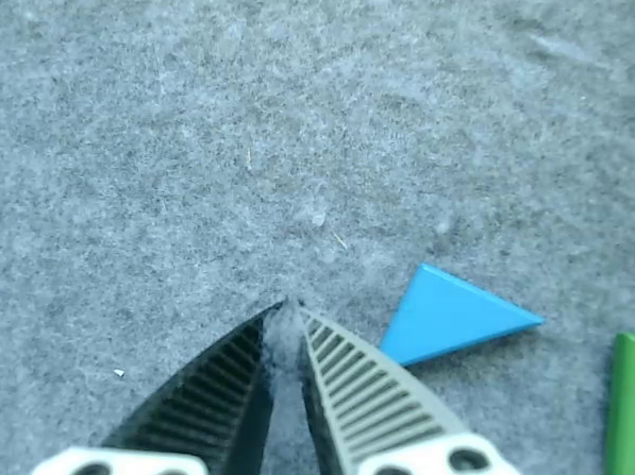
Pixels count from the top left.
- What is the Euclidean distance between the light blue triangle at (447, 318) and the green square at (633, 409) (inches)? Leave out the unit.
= 1.9
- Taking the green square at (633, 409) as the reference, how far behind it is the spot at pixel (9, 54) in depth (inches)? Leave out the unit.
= 2.6
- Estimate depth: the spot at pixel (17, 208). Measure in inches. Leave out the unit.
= 6.6
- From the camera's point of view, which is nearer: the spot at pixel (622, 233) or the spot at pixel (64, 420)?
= spot at pixel (622, 233)
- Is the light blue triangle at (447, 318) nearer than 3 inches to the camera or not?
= no
